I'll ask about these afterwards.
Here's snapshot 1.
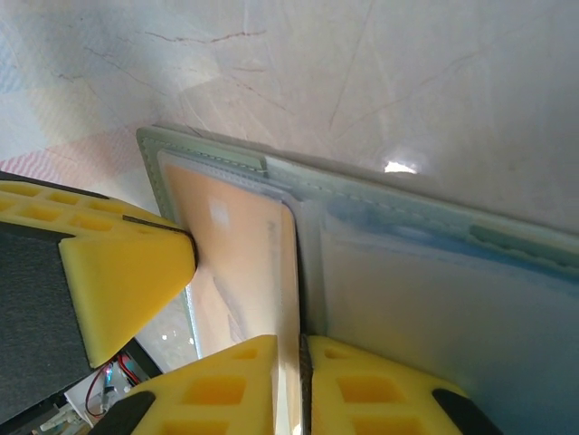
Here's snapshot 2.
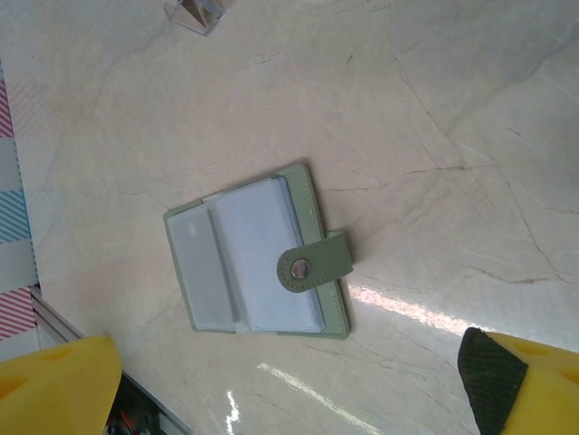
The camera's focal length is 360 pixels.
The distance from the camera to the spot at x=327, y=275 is 7.2 inches.
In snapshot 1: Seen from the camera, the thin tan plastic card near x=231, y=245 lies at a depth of 3.8 inches.
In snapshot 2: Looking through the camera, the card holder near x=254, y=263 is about 9.4 inches away.
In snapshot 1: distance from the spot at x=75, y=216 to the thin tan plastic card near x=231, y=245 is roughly 1.7 inches
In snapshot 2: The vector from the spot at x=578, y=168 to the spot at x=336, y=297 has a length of 4.9 inches.
